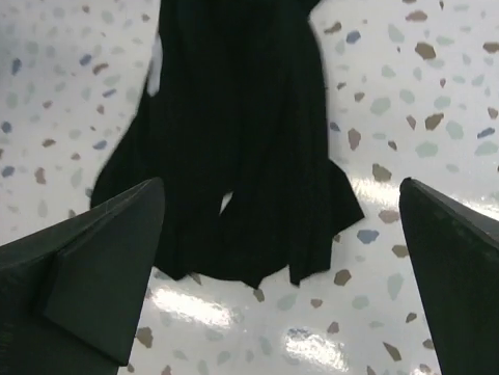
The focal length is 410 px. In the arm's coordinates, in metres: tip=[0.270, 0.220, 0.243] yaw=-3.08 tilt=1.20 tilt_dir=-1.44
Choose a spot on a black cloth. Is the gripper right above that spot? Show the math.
Black cloth: pixel (232, 122)
Spot straight below the gripper: (328, 239)
Gap right in the picture ≈ -0.078 m
Gap up in the picture ≈ 0.101 m
Picture right, in the arm's axes = (cos(yaw), sin(yaw)) = (cos(-3.08), sin(-3.08)) = (-0.998, -0.062)
Picture up, in the arm's axes = (-sin(yaw), cos(yaw)) = (0.062, -0.998)
Move = gap right * picture right + gap up * picture up = -0.078 * (-0.998, -0.062) + 0.101 * (0.062, -0.998) = (0.084, -0.096) m
Target = tip + move = (0.270, 0.220) + (0.084, -0.096) = (0.354, 0.124) m
Length of the move = sqrt(0.084^2 + (-0.096)^2) = 0.128 m
Lined up (within 0.02 m)? 0.128 >= 0.02, so no
